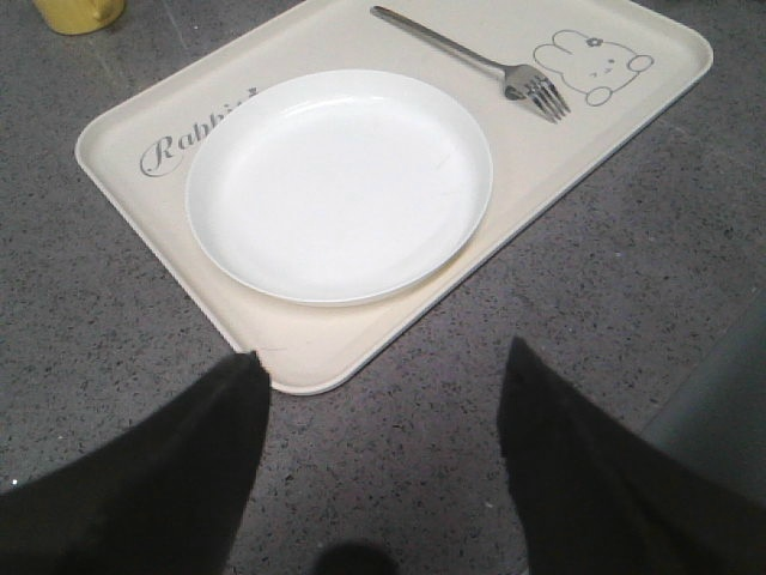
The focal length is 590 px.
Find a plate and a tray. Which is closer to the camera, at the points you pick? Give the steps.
Plate: pixel (344, 182), depth ≈ 37.0 cm
Tray: pixel (620, 60), depth ≈ 41.8 cm
Comparison: 37.0 < 41.8
Closer to the camera: plate
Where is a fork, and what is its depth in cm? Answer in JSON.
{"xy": [524, 80], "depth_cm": 41.0}
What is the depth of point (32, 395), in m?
0.308
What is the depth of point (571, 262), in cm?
32.9
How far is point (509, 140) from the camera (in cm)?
38.4
